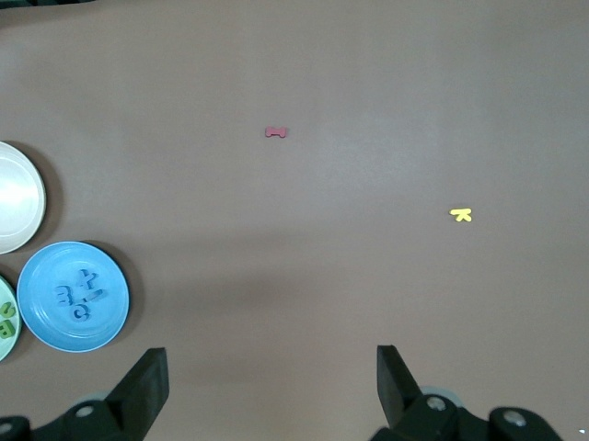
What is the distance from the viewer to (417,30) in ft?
1.885

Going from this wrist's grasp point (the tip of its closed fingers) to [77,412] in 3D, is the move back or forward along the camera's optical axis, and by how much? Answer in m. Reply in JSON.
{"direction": "back", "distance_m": 0.062}

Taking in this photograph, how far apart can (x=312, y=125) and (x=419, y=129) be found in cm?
17.7

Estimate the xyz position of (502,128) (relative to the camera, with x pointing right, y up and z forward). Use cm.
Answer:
(33.9, 15.5, 58.2)

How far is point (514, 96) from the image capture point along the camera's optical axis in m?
0.576

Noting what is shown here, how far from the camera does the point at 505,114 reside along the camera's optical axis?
58.0cm

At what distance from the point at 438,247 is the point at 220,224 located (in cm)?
37.7

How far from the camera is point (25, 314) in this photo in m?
0.625

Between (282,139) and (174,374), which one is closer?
(282,139)

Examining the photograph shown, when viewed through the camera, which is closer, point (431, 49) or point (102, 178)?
point (431, 49)

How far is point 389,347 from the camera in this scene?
141 millimetres

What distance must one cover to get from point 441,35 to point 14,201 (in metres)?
0.793

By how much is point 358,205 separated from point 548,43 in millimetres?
398

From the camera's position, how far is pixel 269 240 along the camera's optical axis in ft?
2.032

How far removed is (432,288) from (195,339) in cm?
43.0

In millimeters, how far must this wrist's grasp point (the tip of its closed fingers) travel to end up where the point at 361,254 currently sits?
466

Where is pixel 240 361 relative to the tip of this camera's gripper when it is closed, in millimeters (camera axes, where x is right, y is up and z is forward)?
(-91, -194, 479)

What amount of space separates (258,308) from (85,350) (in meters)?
0.315

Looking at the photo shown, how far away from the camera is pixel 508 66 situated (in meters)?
0.573

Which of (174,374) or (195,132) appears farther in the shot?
(174,374)

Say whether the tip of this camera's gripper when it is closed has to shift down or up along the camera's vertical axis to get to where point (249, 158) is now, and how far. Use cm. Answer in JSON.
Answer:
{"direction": "up", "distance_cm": 16.8}

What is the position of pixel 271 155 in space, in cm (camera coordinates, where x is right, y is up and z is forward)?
(-4.2, 11.3, 60.6)

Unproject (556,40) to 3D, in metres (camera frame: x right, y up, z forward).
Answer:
(0.416, 0.290, 0.565)

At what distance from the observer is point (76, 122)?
617 mm

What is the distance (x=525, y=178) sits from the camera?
0.588 metres
